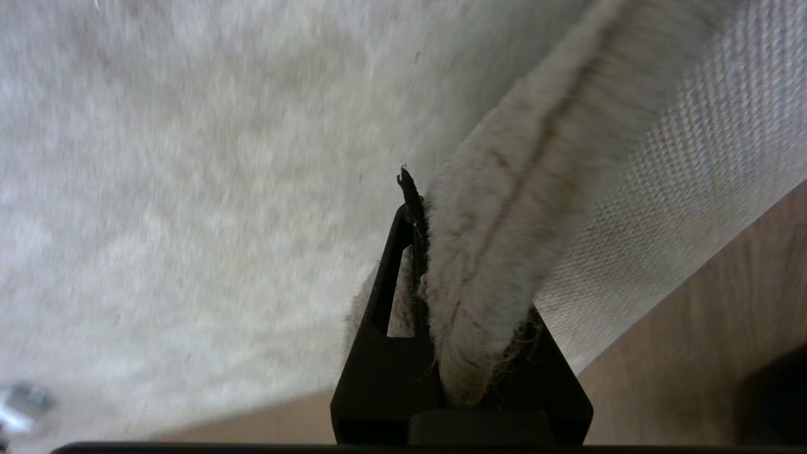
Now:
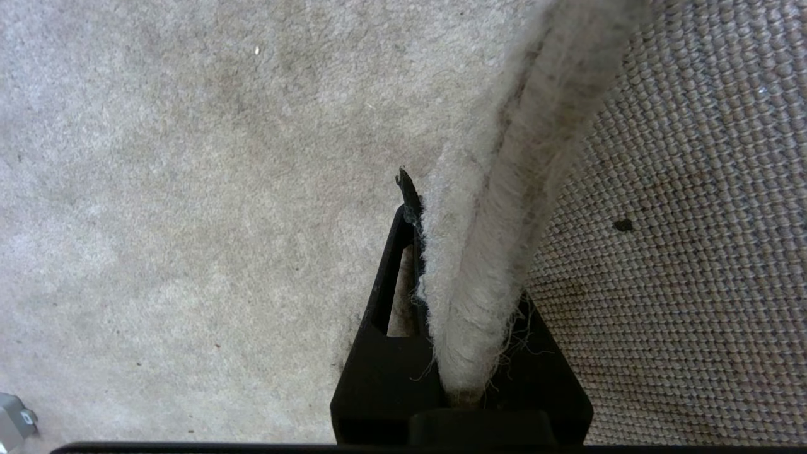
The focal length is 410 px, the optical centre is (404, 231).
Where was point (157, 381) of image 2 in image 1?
[140, 327]
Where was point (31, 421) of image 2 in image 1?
[44, 394]
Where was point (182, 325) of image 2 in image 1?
[141, 274]
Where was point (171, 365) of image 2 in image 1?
[147, 310]
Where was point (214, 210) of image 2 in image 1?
[125, 164]
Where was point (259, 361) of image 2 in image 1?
[222, 283]
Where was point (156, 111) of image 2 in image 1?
[20, 81]
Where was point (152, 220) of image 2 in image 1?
[69, 189]
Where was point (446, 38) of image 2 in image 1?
out of view
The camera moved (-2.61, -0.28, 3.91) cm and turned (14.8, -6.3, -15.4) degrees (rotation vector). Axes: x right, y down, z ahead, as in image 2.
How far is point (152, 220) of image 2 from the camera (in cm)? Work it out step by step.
In image 1: (69, 189)
Lens distortion: small
With the camera's turn undone = (69, 189) rotated by (-14.8, 6.3, 15.4) degrees = (150, 219)
Shift in x = 150 - 152 = -2 px, too small to triangulate
Estimated depth ≈ 28.4 cm
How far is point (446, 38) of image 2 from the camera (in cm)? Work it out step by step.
In image 1: out of view, so can't triangulate
Estimated depth ≈ 19.4 cm
